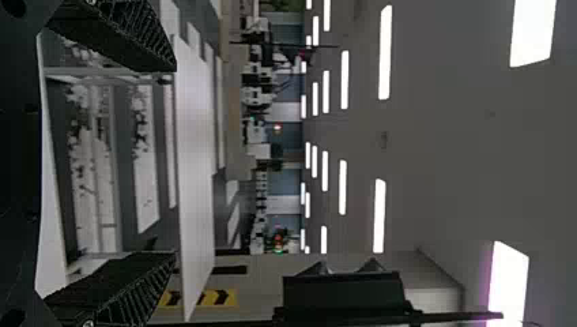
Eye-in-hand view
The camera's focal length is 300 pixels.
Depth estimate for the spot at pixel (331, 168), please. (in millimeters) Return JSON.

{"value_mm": 7648}

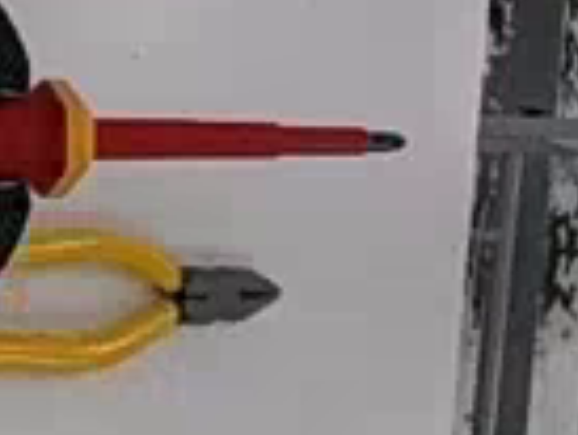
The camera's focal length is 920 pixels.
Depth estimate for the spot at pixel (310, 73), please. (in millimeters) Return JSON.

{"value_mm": 424}

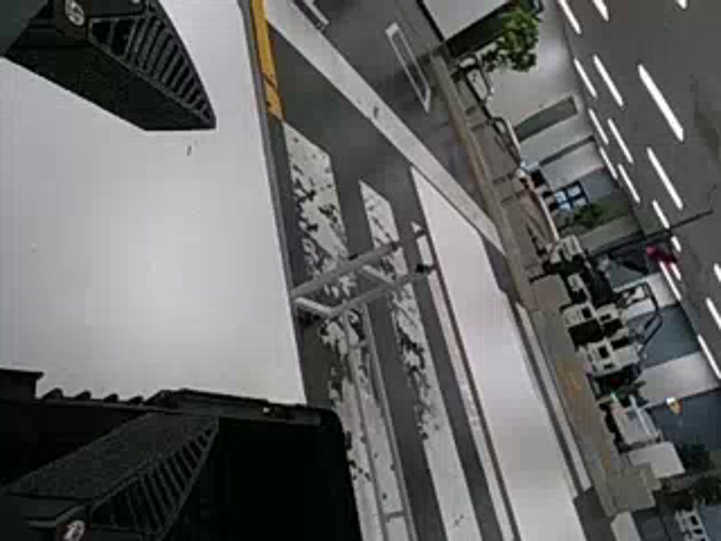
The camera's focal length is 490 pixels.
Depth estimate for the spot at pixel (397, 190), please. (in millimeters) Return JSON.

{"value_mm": 3719}

